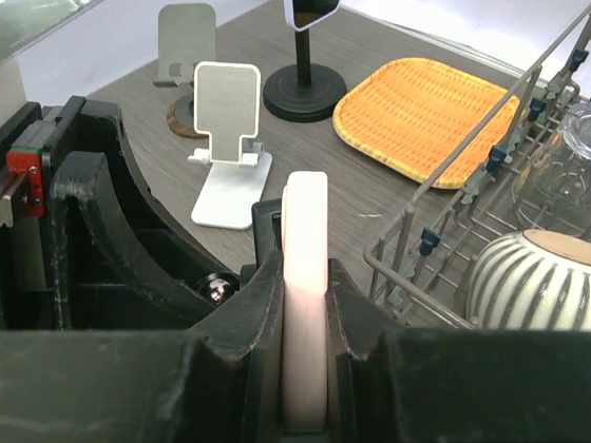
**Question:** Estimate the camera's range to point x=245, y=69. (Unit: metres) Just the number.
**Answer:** 0.387

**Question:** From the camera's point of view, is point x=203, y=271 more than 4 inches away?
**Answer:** yes

